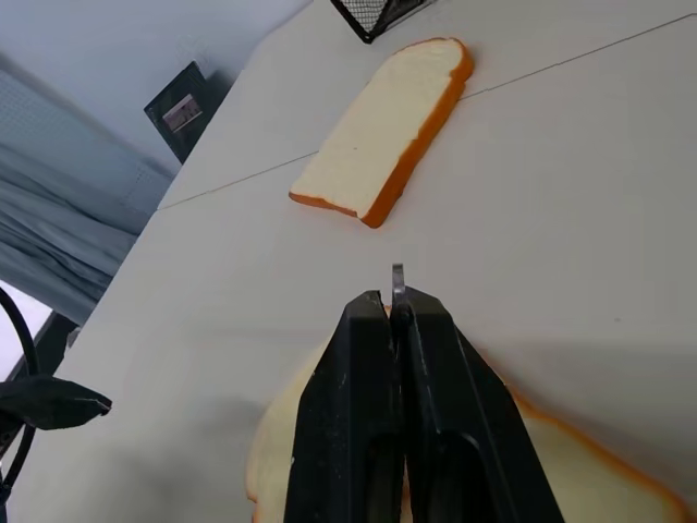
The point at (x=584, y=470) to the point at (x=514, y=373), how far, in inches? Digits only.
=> 1.5
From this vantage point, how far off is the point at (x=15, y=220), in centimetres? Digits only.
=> 115.9
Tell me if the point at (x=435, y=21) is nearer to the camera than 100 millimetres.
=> Nope.
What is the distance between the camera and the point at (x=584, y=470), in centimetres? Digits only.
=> 10.6
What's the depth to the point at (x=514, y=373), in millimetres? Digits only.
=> 142
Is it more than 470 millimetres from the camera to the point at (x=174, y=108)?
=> Yep.
